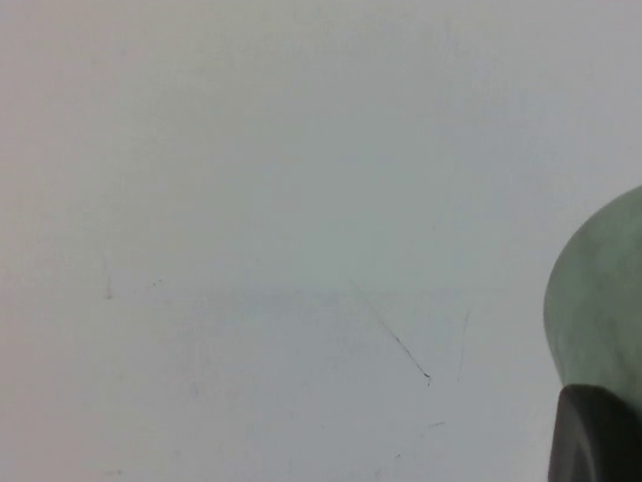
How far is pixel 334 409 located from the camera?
21.83 inches

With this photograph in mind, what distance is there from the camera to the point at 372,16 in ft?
1.57

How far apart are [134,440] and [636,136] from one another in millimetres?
432

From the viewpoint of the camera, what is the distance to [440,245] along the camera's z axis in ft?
1.88

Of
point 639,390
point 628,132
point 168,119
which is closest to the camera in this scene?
point 639,390

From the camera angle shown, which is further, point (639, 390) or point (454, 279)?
point (454, 279)

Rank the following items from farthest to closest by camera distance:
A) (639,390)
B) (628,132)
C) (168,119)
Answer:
(628,132), (168,119), (639,390)

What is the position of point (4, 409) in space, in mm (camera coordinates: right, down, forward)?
(-180, 96, 418)

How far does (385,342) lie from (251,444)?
0.427 feet

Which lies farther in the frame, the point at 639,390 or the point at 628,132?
the point at 628,132

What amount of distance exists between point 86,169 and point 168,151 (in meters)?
0.05

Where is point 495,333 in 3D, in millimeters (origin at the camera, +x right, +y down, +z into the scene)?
(153, 82, 631)

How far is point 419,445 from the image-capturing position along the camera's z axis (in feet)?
2.01

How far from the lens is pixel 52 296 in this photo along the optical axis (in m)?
0.42

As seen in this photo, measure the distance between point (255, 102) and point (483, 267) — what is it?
25.4cm

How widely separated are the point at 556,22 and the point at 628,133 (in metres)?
0.11

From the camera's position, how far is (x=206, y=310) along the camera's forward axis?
47.7 centimetres

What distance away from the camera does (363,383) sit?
564 millimetres

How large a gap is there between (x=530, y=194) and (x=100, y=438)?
370 millimetres

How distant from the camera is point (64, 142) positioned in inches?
15.61

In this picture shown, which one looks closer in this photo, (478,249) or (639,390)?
(639,390)

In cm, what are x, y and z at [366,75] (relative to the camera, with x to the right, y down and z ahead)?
(3.1, -11.2, 49.2)

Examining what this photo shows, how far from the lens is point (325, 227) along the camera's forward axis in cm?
51.0
